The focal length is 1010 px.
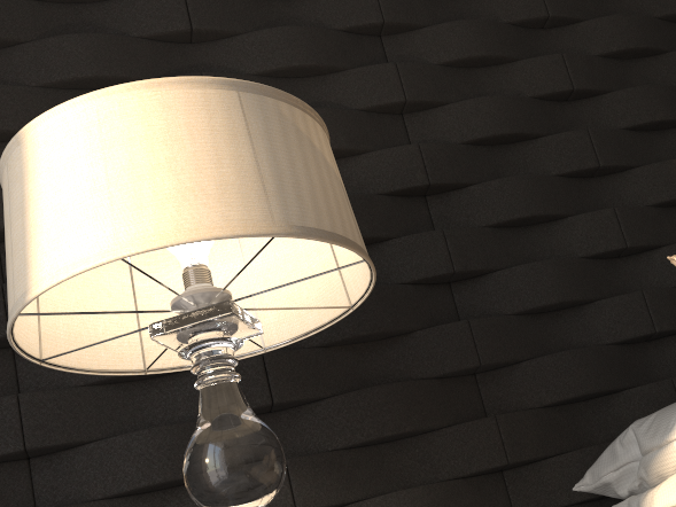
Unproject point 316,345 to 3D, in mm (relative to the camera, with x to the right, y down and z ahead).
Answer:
(-39, 173, 1926)

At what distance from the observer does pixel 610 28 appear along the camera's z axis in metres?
2.35

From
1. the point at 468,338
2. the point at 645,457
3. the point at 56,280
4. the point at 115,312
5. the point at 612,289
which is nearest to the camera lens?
the point at 56,280

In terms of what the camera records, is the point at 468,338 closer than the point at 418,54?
Yes

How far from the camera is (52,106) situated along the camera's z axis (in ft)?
6.75

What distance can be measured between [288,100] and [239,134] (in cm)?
12

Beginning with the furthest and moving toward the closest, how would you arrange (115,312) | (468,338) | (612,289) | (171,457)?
1. (612,289)
2. (468,338)
3. (171,457)
4. (115,312)

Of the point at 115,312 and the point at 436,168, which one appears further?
the point at 436,168

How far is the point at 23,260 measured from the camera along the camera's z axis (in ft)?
4.20

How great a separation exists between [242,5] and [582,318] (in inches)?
38.1

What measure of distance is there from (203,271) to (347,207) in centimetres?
21

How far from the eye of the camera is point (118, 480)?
1.76 metres

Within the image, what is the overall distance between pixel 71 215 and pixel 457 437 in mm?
912

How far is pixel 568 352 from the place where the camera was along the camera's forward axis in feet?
6.47

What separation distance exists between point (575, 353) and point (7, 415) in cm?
102

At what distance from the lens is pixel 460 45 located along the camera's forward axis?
7.39ft

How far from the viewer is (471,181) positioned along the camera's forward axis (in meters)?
2.13

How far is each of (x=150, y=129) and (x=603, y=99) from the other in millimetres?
1336

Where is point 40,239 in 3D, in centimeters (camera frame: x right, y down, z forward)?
(-34, -1, 126)

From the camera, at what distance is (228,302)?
4.38 feet

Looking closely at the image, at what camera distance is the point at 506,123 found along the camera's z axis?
85.9 inches

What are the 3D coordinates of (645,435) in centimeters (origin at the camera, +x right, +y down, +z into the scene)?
(52, 31, 165)

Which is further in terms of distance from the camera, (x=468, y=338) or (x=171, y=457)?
(x=468, y=338)
